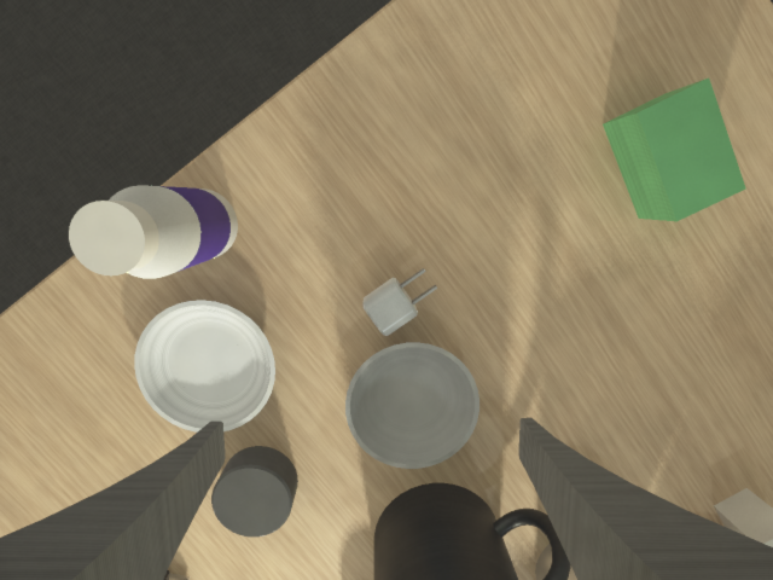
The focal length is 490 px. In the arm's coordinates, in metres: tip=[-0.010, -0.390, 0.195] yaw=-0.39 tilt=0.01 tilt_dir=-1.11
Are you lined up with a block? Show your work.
Block: pixel (675, 154)
Spot straight below the gripper: (374, 301)
Offset right in the image ~ 0.162 m
Offset up in the image ~ 0.083 m
Image right, in the arm's axes = (cos(yaw), sin(yaw)) = (cos(-0.39), sin(-0.39)) = (0.925, -0.380)
Image up, in the arm's axes = (-sin(yaw), cos(yaw)) = (0.380, 0.925)
Move = offset right * image right + offset up * image up = 0.162 * (0.925, -0.380) + 0.083 * (0.380, 0.925) = (0.181, 0.015) m
New position = tip + move = (-0.010, -0.390) + (0.181, 0.015) = (0.171, -0.375) m
Distance to move = sqrt(0.181**2 + 0.015**2) = 0.182 m
Lined up (within 0.02 m)? 0.182 >= 0.02, so no
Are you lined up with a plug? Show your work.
Plug: pixel (393, 305)
Spot straight below the gripper: (374, 301)
Offset right in the image ~ 0.011 m
Offset up in the image ~ -0.002 m
Image right, in the arm's axes = (cos(yaw), sin(yaw)) = (cos(-0.39), sin(-0.39)) = (0.925, -0.380)
Image up, in the arm's axes = (-sin(yaw), cos(yaw)) = (0.380, 0.925)
Move = offset right * image right + offset up * image up = 0.011 * (0.925, -0.380) + (-0.002) * (0.380, 0.925) = (0.009, -0.006) m
New position = tip + move = (-0.010, -0.390) + (0.009, -0.006) = (-0.001, -0.396) m
Distance to move = sqrt(0.009**2 + (-0.006)**2) = 0.011 m
Lined up (within 0.02 m)? 0.011 < 0.02, so yes
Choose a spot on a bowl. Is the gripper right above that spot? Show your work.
Bowl: pixel (412, 405)
Spot straight below the gripper: (374, 301)
Offset right in the image ~ 0.024 m
Offset up in the image ~ -0.075 m
Image right, in the arm's axes = (cos(yaw), sin(yaw)) = (cos(-0.39), sin(-0.39)) = (0.925, -0.380)
Image up, in the arm's axes = (-sin(yaw), cos(yaw)) = (0.380, 0.925)
Move = offset right * image right + offset up * image up = 0.024 * (0.925, -0.380) + (-0.075) * (0.380, 0.925) = (-0.006, -0.078) m
New position = tip + move = (-0.010, -0.390) + (-0.006, -0.078) = (-0.016, -0.468) m
Distance to move = sqrt((-0.006)**2 + (-0.078)**2) = 0.078 m
Lined up (within 0.02 m)? 0.078 >= 0.02, so no
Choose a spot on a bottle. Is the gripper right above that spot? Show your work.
Bottle: pixel (152, 231)
Spot straight below the gripper: (374, 301)
Offset right in the image ~ -0.092 m
Offset up in the image ~ 0.047 m
Image right, in the arm's axes = (cos(yaw), sin(yaw)) = (cos(-0.39), sin(-0.39)) = (0.925, -0.380)
Image up, in the arm's axes = (-sin(yaw), cos(yaw)) = (0.380, 0.925)
Move = offset right * image right + offset up * image up = -0.092 * (0.925, -0.380) + 0.047 * (0.380, 0.925) = (-0.067, 0.078) m
New position = tip + move = (-0.010, -0.390) + (-0.067, 0.078) = (-0.077, -0.312) m
Distance to move = sqrt((-0.067)**2 + 0.078**2) = 0.103 m
Lined up (within 0.02 m)? 0.103 >= 0.02, so no
